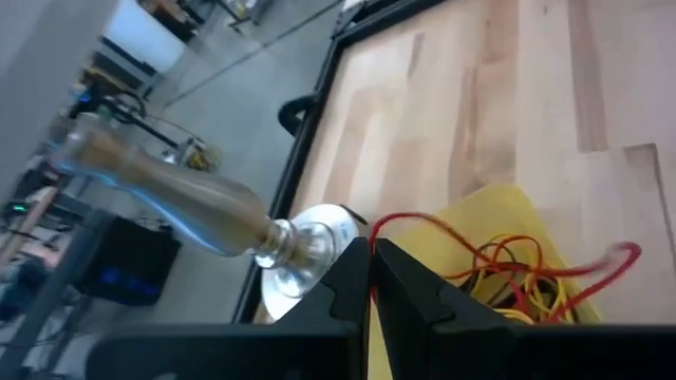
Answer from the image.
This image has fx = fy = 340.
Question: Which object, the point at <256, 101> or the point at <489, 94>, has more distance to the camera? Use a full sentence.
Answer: Of the point at <256, 101> and the point at <489, 94>, the more distant from the viewpoint is the point at <256, 101>.

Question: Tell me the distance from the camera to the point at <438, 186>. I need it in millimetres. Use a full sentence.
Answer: The point at <438, 186> appears at a camera distance of 324 millimeters.

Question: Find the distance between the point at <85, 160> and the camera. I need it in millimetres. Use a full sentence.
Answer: The point at <85, 160> has a depth from the camera of 199 millimeters.

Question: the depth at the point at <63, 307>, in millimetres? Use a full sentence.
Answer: The z-distance from the camera to the point at <63, 307> is 2746 millimeters.

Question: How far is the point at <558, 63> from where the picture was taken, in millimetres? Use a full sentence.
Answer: The camera depth at the point at <558, 63> is 306 millimeters.

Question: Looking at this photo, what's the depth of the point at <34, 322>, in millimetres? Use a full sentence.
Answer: From the viewpoint of this photo, the point at <34, 322> is 2266 millimeters away.

